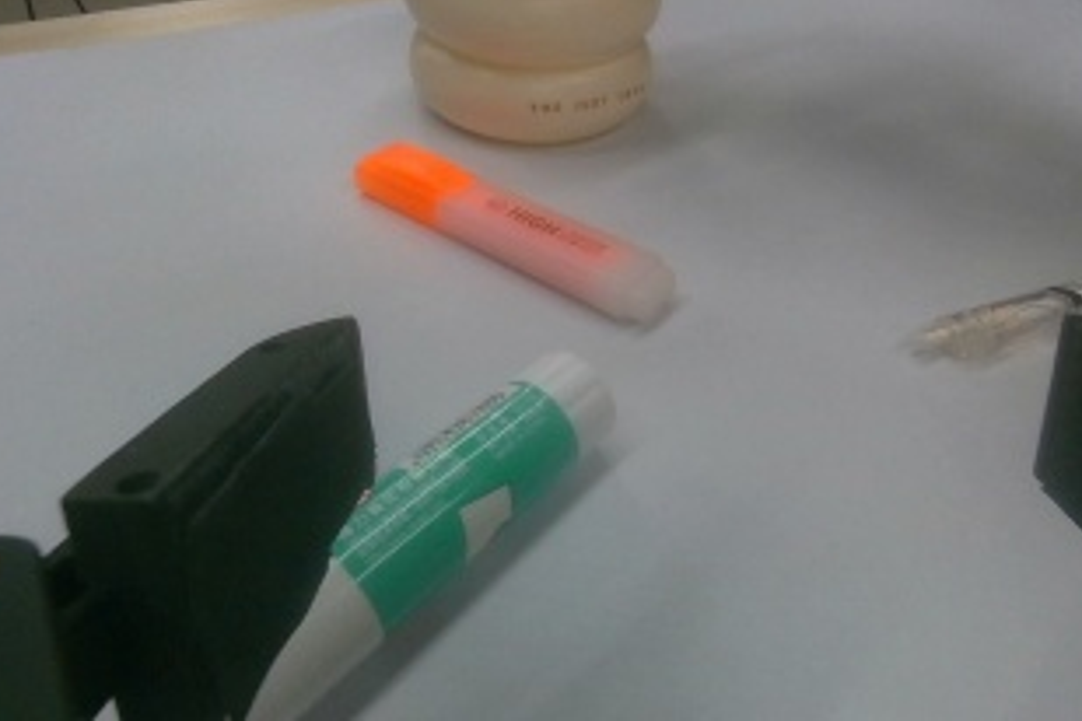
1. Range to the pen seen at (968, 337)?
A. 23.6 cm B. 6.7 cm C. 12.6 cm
A. 23.6 cm
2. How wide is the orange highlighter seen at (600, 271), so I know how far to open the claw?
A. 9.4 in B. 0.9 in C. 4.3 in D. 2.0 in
B. 0.9 in
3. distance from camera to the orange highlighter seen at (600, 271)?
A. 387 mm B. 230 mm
B. 230 mm
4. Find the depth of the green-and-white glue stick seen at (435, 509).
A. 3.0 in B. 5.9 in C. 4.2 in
B. 5.9 in
